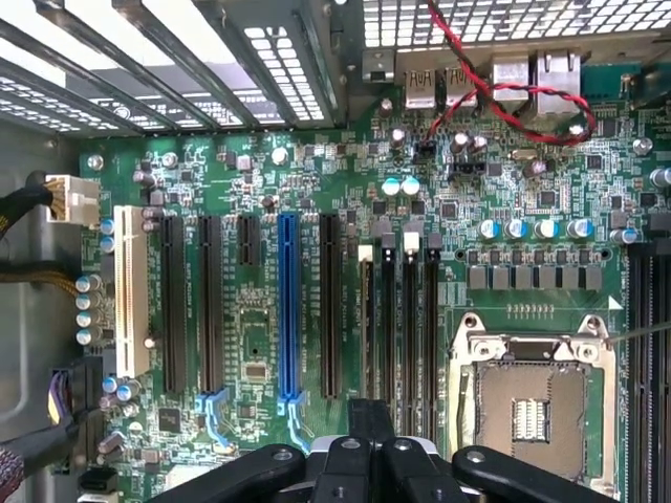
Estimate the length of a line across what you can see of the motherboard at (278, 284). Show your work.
Real span ≈ 27.4 cm
Edge pixels: (80, 286), (638, 283)
Span in pixels = √((638 - 80)² + (286 - 283)²) = 558 px
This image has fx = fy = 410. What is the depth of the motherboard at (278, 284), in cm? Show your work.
Depth = focal length · real span / span in pixels = 410 · 27.4 / 558 = 20.1 cm
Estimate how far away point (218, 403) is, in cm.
20.8
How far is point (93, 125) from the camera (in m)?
0.197
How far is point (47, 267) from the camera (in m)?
0.202
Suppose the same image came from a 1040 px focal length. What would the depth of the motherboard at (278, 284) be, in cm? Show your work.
Depth = focal length · real span / span in pixels = 1040 · 27.4 / 558 = 51.1 cm
